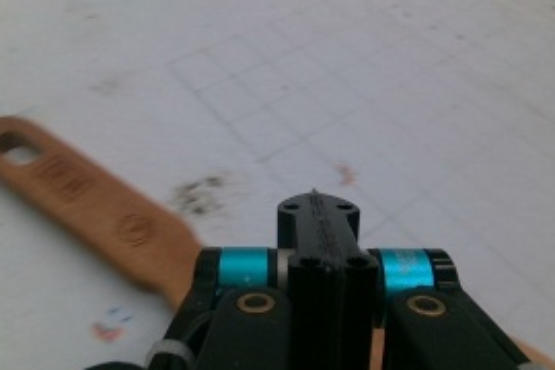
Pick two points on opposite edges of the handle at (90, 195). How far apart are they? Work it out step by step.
Physical size: about 2.3 cm
Edges: (69, 229), (106, 173)
Size in the image = sqrt((106 - 69)^2 + (229 - 173)^2) = 67 px
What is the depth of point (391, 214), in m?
0.160
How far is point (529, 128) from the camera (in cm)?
19.2
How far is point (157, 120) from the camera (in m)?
0.180
